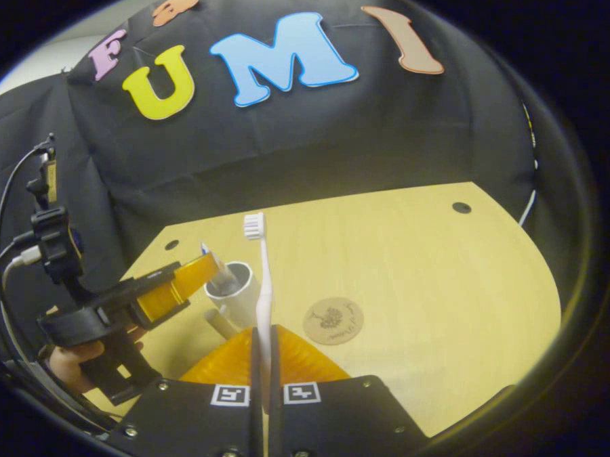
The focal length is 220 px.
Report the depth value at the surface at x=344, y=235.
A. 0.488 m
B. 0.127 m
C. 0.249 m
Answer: A. 0.488 m
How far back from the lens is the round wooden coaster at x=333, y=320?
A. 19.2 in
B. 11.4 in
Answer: B. 11.4 in
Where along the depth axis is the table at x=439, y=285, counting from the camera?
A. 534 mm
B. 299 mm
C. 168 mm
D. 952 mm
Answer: B. 299 mm
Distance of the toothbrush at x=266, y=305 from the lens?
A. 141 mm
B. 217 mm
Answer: A. 141 mm
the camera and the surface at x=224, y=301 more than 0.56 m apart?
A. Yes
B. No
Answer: B. No
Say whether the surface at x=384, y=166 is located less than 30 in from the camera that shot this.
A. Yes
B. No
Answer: A. Yes
